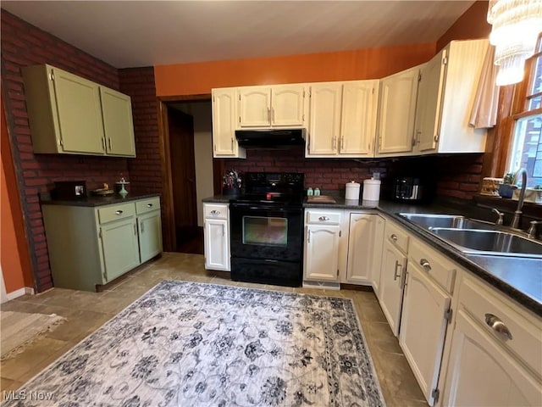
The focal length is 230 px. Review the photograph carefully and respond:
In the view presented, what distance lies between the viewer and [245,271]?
2479 mm

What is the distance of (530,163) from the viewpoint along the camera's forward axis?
1.44m

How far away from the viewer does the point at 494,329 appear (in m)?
0.75

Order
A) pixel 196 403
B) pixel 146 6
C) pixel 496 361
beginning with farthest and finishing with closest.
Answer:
pixel 146 6 > pixel 196 403 > pixel 496 361

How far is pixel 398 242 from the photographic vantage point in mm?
1601

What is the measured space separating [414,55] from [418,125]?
1078 mm

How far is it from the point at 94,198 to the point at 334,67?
9.90 ft

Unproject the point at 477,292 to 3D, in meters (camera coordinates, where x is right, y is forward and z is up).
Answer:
(0.77, 0.84, -0.33)

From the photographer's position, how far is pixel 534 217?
1243mm

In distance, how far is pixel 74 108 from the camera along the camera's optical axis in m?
2.27

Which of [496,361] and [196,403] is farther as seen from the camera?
[196,403]

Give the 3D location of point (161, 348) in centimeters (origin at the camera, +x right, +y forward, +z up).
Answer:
(-75, 156, -99)

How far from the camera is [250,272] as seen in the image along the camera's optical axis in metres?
2.47

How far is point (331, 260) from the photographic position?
2287 mm

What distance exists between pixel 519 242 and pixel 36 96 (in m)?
3.77

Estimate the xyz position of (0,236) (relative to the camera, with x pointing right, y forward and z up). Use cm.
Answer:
(-241, 202, -30)

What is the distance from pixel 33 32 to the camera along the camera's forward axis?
217cm

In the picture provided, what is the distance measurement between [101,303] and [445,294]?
8.66 ft

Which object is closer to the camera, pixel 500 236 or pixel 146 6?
pixel 500 236

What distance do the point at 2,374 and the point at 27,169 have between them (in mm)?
1679

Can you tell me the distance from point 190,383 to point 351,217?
1.77m

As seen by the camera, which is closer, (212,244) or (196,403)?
(196,403)

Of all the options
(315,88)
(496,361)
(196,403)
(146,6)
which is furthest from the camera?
(315,88)
